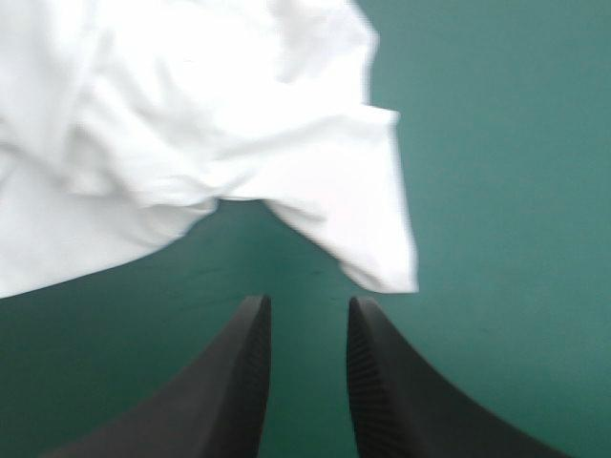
Lining my fingers up with the sleeve near (373, 220) takes a sideways move of 3.7 centimeters to the right.
The sleeve near (373, 220) lies ahead of the gripper tips, along the gripper axis, by 14.2 centimeters.
